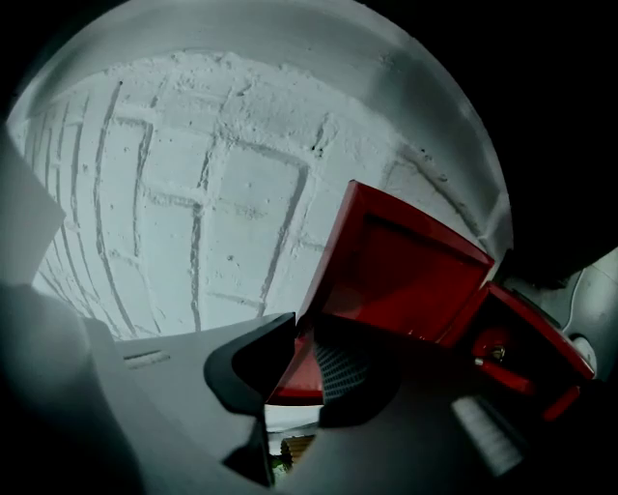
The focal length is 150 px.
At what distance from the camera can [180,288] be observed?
0.386 feet

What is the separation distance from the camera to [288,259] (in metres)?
0.117

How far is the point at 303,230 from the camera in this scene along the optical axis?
11.1 centimetres

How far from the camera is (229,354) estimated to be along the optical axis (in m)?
0.051

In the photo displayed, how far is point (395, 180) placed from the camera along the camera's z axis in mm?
107

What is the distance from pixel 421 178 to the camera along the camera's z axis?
10.6cm

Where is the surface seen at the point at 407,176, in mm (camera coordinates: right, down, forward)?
(85, -59, 105)

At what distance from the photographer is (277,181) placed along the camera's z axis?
100 millimetres

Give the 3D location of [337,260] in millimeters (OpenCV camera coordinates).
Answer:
(18, 10, 94)

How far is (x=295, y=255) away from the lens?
116mm

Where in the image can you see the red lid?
(406, 271)
